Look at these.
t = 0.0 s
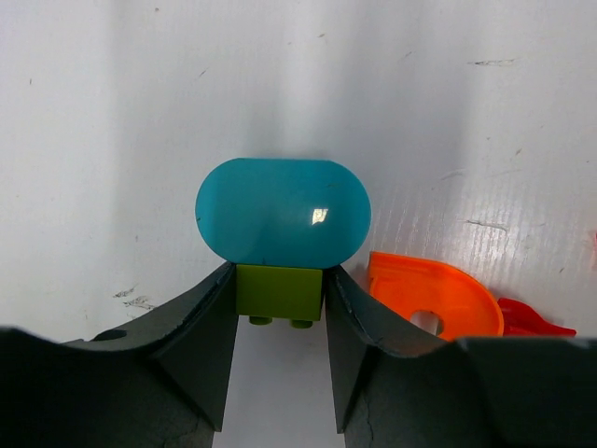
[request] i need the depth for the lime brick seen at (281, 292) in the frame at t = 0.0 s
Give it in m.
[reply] 0.128 metres
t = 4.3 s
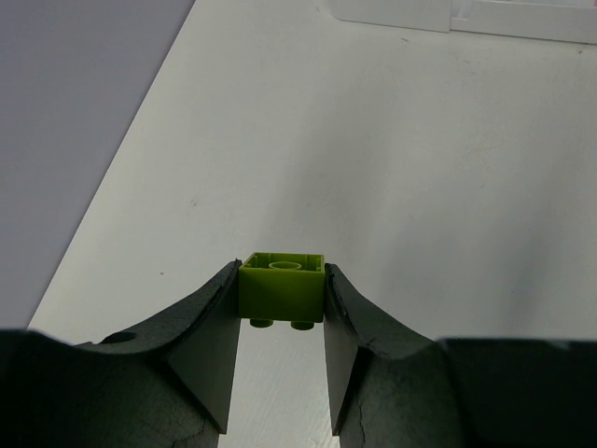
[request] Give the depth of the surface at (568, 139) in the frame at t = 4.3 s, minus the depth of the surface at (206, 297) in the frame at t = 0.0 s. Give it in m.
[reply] 0.192 metres
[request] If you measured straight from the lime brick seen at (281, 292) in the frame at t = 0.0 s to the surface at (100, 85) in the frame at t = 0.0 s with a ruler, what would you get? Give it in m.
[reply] 0.130 metres
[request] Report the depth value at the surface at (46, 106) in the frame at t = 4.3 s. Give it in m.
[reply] 0.374 metres
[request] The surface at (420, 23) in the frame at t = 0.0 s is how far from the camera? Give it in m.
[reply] 0.146 metres
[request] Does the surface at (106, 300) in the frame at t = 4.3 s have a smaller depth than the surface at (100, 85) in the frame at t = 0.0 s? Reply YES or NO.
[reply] NO
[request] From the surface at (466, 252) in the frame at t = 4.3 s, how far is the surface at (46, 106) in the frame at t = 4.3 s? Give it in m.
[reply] 0.432 metres
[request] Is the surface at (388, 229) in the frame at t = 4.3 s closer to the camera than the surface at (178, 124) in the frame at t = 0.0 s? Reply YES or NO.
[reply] NO
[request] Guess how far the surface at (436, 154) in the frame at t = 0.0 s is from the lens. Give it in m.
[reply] 0.149 metres
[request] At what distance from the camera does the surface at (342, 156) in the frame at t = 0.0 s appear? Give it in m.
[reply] 0.154 metres
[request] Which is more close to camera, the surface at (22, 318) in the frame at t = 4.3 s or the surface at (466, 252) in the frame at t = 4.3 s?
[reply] The surface at (466, 252) in the frame at t = 4.3 s
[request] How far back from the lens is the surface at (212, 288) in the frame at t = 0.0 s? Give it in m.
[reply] 0.111 metres
